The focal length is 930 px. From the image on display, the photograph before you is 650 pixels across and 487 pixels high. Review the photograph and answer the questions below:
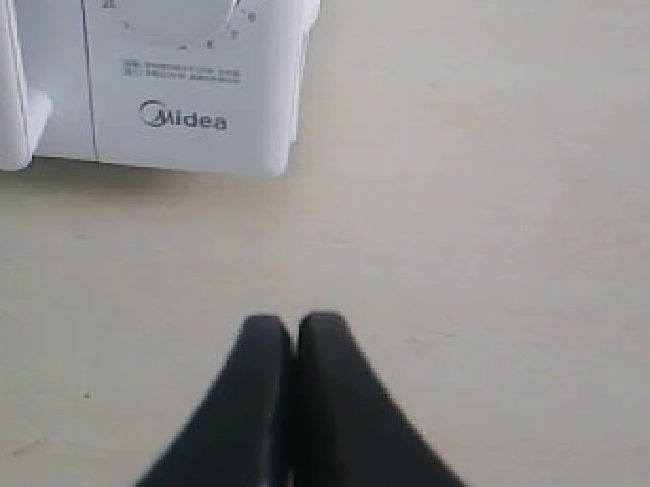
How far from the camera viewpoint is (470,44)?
1.695ft

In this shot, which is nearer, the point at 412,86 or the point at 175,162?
the point at 175,162

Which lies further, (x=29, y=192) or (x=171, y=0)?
(x=29, y=192)

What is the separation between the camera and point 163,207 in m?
0.395

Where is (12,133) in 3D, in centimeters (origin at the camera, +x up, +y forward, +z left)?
(4.0, 34.1, 11.6)

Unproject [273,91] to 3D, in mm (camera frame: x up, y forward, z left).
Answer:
(59, 358, 20)

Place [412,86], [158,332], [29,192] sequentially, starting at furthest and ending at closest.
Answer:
1. [412,86]
2. [29,192]
3. [158,332]

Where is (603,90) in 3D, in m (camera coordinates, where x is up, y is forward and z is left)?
(0.081, 0.489, -0.146)

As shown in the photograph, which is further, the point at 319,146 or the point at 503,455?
the point at 319,146

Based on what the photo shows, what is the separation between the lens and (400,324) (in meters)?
0.356

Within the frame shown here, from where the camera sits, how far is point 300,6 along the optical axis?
0.341m

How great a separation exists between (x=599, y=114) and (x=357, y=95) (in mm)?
122

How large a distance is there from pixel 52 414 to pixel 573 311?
0.195 metres

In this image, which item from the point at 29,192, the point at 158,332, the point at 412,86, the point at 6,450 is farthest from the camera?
the point at 412,86

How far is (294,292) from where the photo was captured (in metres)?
0.364

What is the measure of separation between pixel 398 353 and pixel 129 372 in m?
0.096

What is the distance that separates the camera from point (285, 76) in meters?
0.356

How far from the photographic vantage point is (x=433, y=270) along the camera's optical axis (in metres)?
0.380

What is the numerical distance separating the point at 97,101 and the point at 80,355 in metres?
0.099

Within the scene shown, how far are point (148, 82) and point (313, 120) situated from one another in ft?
0.373

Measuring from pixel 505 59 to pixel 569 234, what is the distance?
0.142 m

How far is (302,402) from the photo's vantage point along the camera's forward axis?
3.83 inches

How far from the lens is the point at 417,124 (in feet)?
1.493
